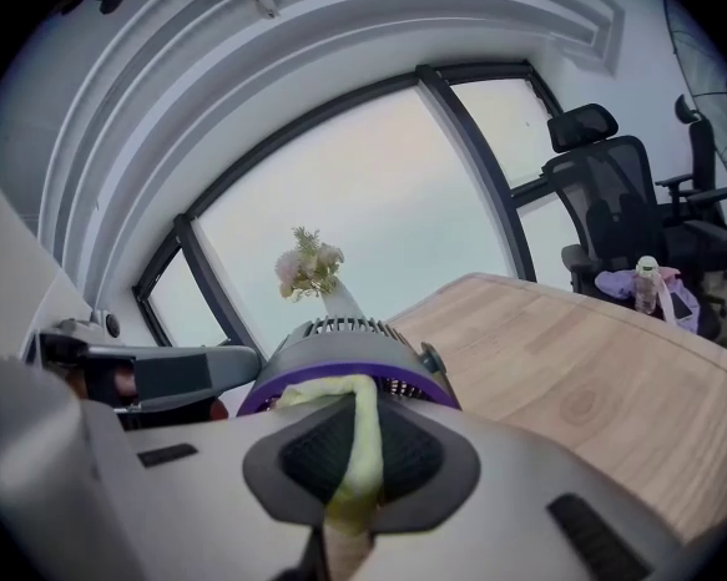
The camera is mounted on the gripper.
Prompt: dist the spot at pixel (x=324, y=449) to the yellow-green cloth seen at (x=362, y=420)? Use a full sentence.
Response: Measured in 3D, the distance from the spot at pixel (x=324, y=449) to the yellow-green cloth seen at (x=362, y=420) is 1.1 inches.

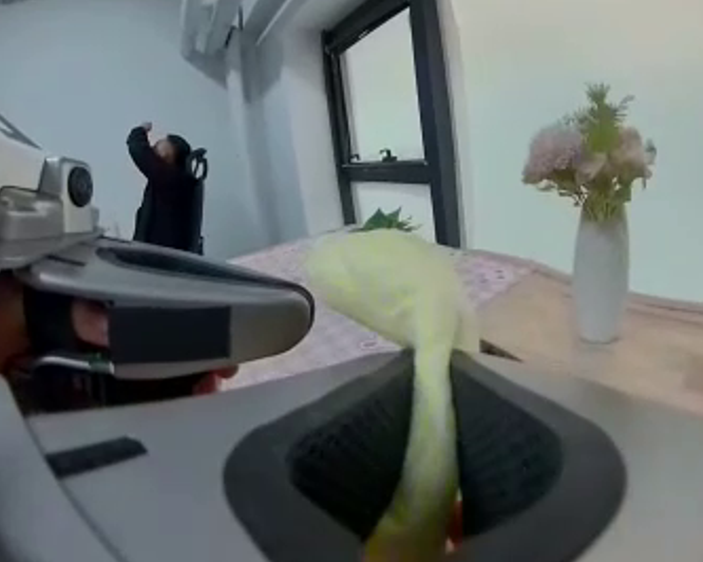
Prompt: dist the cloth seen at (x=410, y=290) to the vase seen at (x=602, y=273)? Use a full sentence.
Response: Measured in 3D, the distance from the cloth seen at (x=410, y=290) to the vase seen at (x=602, y=273) is 13.2 inches.

